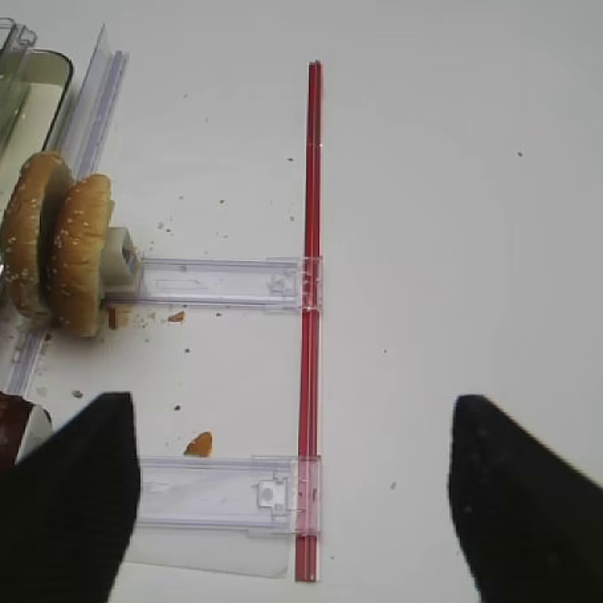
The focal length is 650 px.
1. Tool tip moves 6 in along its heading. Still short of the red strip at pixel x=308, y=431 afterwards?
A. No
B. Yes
B.
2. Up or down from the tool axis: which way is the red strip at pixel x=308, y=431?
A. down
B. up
A.
